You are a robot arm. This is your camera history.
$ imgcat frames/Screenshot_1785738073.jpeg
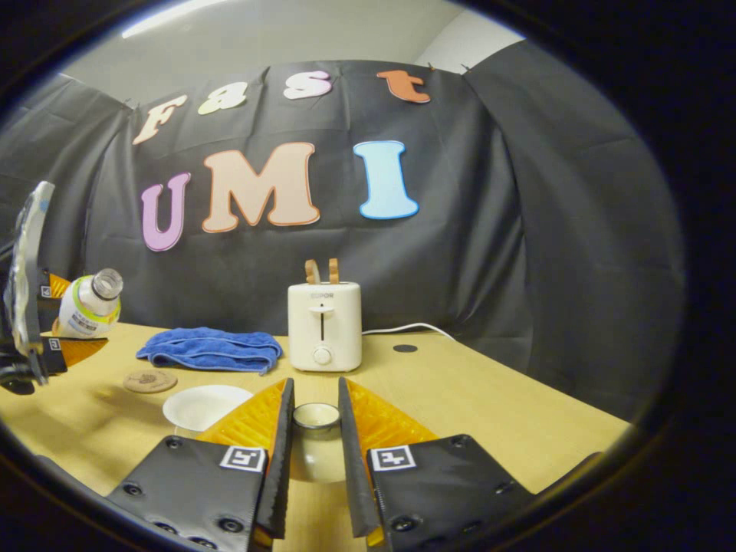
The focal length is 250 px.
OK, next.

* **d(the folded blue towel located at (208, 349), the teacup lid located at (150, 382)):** 6 in.
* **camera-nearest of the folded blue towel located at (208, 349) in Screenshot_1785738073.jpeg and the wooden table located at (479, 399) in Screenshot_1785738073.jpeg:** The wooden table.
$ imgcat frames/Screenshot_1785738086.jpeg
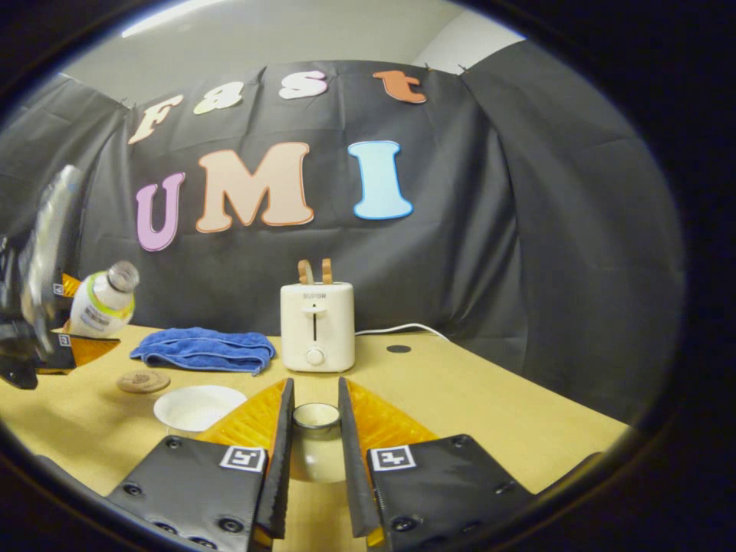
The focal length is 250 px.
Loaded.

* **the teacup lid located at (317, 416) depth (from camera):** 4 in.
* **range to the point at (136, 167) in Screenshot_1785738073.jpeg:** 27 in.
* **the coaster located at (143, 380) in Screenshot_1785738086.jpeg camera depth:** 10 in.
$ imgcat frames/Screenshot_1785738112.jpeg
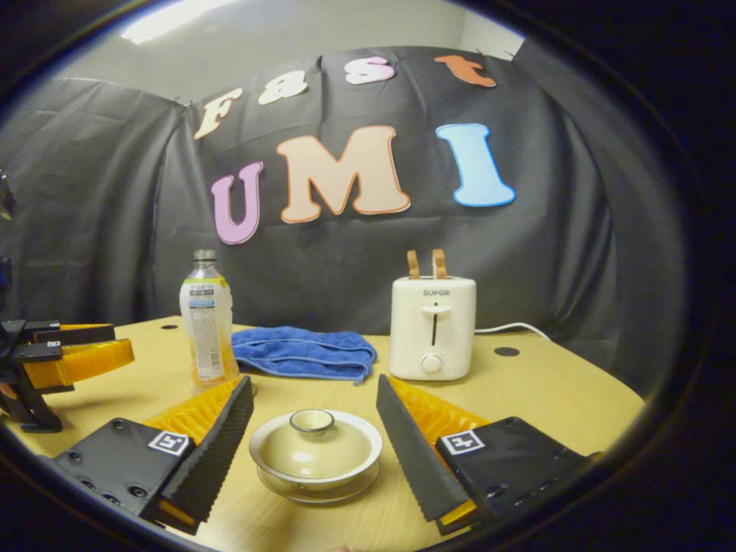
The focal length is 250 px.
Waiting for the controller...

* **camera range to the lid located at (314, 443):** 5 in.
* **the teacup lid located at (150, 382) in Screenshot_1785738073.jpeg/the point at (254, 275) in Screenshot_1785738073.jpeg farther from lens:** The point at (254, 275) in Screenshot_1785738073.jpeg.
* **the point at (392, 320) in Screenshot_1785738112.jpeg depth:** 16 in.
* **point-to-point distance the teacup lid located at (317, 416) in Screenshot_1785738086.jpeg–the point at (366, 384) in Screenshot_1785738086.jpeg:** 12 in.
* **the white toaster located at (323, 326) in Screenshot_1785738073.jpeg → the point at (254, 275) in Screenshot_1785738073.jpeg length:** 18 in.
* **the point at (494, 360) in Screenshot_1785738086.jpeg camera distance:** 32 in.
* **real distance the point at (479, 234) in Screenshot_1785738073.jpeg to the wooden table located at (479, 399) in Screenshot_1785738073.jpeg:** 26 in.
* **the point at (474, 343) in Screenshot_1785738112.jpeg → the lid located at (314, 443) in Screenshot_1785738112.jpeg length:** 21 in.
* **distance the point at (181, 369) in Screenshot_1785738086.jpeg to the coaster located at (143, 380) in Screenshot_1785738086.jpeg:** 4 in.
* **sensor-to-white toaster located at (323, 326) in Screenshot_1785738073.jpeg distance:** 17 in.
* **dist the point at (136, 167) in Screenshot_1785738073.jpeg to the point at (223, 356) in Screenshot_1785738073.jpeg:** 47 in.
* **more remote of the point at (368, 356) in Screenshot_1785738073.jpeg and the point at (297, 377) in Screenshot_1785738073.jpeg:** The point at (368, 356) in Screenshot_1785738073.jpeg.
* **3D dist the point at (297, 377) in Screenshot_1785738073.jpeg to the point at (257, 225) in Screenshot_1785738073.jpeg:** 24 in.
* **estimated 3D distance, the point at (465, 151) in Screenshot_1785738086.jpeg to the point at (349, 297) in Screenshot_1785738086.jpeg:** 33 in.
